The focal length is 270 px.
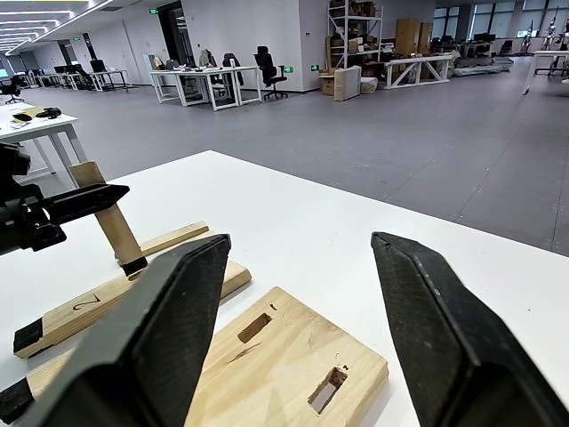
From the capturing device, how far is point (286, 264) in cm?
37.4

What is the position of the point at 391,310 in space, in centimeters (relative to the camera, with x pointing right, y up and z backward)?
(3.0, -2.6, -8.4)

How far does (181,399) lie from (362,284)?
286mm

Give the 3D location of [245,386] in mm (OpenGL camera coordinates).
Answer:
(-38, -127, -214)

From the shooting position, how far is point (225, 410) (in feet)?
0.66

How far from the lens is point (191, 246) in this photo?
79 mm

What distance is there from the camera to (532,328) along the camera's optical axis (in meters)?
0.26

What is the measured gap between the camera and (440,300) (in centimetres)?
6.0

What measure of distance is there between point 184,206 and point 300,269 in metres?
0.32

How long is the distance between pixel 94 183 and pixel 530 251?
0.53 metres

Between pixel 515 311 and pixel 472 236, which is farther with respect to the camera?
pixel 472 236

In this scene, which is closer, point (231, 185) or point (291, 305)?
point (291, 305)

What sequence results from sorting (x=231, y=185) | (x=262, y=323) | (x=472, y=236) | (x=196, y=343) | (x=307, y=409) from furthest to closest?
(x=231, y=185)
(x=472, y=236)
(x=262, y=323)
(x=307, y=409)
(x=196, y=343)

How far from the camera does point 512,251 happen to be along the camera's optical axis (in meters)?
0.35

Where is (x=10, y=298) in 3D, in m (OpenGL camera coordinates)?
(-0.384, -0.097, -0.359)

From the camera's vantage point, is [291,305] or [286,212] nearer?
[291,305]

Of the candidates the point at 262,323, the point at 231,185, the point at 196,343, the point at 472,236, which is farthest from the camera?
the point at 231,185

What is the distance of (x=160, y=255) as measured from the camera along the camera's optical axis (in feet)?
0.25

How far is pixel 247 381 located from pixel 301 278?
5.89 inches

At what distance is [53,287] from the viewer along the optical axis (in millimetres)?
370

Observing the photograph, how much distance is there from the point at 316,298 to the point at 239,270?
0.10 meters

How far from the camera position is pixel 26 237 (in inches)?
9.64
